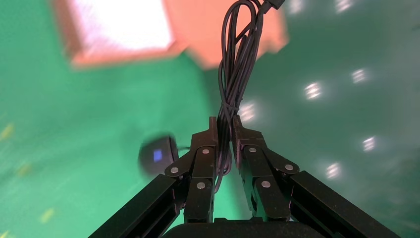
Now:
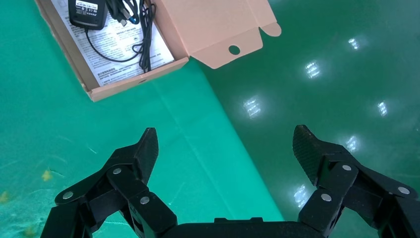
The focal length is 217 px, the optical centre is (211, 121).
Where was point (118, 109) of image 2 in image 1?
[101, 82]
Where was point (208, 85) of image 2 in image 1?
[202, 80]
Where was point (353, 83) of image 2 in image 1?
[347, 113]
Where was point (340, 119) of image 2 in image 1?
[325, 146]
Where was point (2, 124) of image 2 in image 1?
out of view
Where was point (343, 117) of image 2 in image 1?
[328, 145]
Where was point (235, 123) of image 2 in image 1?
hidden
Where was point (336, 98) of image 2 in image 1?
[327, 124]
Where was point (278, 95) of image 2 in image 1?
[270, 108]
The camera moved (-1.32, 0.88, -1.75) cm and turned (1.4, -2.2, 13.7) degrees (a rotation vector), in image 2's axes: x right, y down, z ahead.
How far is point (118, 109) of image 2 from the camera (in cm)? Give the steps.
In image 1: (101, 82)
Lens distortion: small
With the camera's turn undone = (101, 82) rotated by (-1.4, 2.2, -13.7) degrees = (106, 114)
Parallax in x = 106 − 118 = -12 px
Pixels from centre = 106 − 211 = -105 px
Depth = (focal length × move right − pixels from centre × move ahead) ÷ parallax = (217 × (-1.32) − (-105) × (-1.75)) ÷ (-12) = (-286.44 − 183.75) ÷ (-12) = -470.19 ÷ (-12) = 39.2 cm
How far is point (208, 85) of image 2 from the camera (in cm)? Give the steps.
In image 1: (202, 80)
Lens distortion: small
With the camera's turn undone = (202, 80) rotated by (-1.4, 2.2, -13.7) degrees = (202, 88)
Parallax in x = 202 − 208 = -6 px, too small to triangulate
Depth ≈ 46.9 cm
